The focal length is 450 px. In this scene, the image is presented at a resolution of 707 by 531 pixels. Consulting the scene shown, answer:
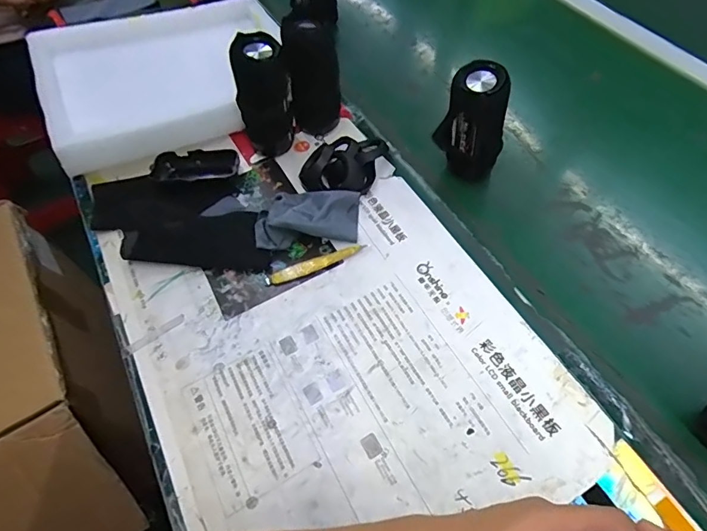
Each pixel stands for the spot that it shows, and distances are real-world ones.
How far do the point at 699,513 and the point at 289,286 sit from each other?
43.8cm

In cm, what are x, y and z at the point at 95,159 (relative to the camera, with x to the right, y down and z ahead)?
(-32.6, -13.5, 60.0)

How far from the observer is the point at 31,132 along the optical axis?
4.514 ft

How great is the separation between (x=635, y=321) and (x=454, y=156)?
0.288 m

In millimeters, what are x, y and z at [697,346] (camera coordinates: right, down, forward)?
(362, 86, 444)

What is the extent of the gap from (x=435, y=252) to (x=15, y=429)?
491mm

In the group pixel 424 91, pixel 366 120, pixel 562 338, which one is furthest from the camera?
pixel 424 91

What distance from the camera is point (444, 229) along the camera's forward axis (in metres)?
0.536

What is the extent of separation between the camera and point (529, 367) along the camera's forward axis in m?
0.437

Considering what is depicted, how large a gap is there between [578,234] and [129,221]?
551 millimetres

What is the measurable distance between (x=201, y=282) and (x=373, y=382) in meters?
0.230

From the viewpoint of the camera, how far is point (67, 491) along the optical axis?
53.0cm

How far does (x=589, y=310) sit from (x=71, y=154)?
2.071ft

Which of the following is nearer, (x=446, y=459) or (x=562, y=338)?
(x=446, y=459)

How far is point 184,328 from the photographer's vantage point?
502 mm

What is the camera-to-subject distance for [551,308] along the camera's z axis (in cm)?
46.9

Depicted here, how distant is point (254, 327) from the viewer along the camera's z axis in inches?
19.33

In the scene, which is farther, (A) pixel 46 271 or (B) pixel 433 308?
(A) pixel 46 271

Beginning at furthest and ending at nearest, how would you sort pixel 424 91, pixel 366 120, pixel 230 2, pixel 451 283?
pixel 424 91
pixel 230 2
pixel 366 120
pixel 451 283

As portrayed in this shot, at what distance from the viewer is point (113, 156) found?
0.606 metres

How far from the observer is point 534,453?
392 millimetres

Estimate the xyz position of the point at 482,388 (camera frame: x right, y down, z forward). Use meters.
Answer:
(0.128, 0.121, 0.431)

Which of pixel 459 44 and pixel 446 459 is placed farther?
pixel 459 44
